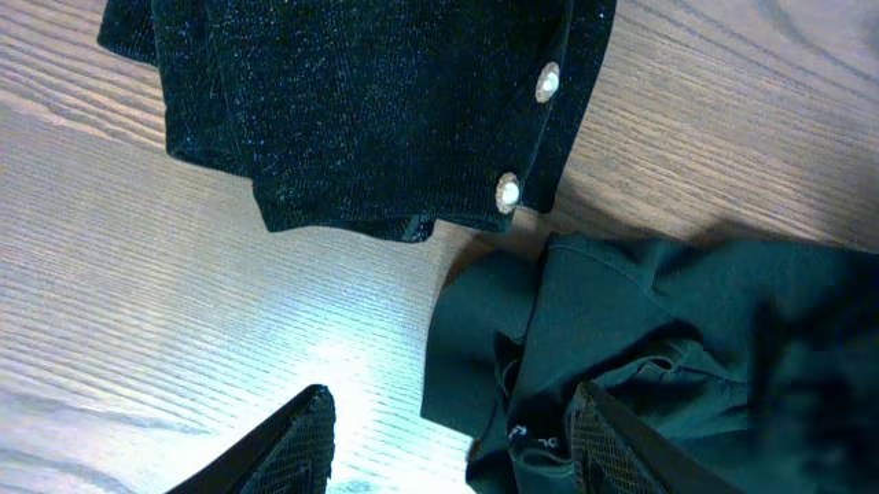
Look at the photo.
[request] Looking at the gripper, is the cardigan at pixel [356, 111] off to its left or its right?
[reply] Left.
[request] What is the projected distance from the fingertips to the cardigan at pixel [356, 111] along the approach direction? Roughly is fine.
[reply] 21 cm.
[request] In the eye-in-hand camera, how far vertically is the cardigan at pixel [356, 111] from the gripper's approach line? Roughly is fine.
[reply] 3 cm up.
